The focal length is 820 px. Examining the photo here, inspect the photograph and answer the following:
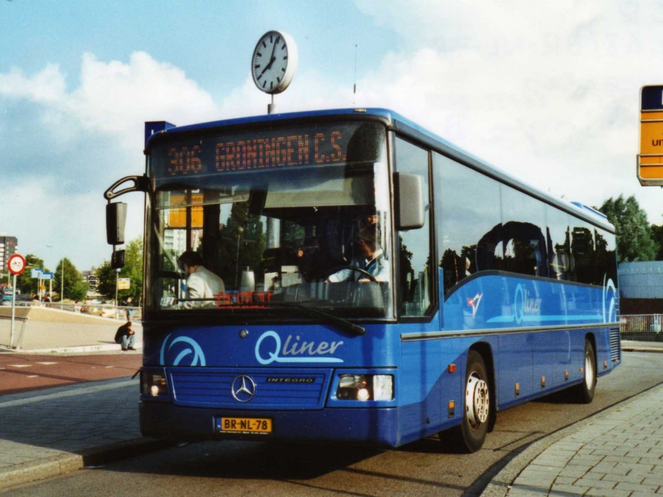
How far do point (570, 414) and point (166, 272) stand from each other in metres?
7.35

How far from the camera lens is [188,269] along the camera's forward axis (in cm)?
706

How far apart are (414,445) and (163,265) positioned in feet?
11.4

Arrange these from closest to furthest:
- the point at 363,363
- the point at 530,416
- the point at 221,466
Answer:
the point at 363,363 < the point at 221,466 < the point at 530,416

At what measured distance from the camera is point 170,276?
23.4 feet

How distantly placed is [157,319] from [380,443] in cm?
225

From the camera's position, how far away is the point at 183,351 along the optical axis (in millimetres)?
7015

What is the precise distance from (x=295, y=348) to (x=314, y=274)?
615 mm

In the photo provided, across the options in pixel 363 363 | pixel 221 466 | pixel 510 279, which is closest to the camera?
pixel 363 363

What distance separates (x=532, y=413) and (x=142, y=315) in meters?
7.08

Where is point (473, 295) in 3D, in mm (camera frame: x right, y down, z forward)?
(1484, 495, 8524)

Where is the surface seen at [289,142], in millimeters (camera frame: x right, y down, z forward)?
(-352, -885, 6801)

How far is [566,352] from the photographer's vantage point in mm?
12267

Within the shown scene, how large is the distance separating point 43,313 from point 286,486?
5322 centimetres

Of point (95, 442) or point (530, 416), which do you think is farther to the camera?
point (530, 416)

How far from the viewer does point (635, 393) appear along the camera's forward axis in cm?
1528

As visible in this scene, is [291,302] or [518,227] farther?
[518,227]

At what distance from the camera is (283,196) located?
22.2 feet

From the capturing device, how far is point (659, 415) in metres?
10.6

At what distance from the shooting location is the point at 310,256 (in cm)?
660

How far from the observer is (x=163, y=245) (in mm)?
7285

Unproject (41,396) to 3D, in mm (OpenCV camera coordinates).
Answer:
(-4819, 2460, 13576)
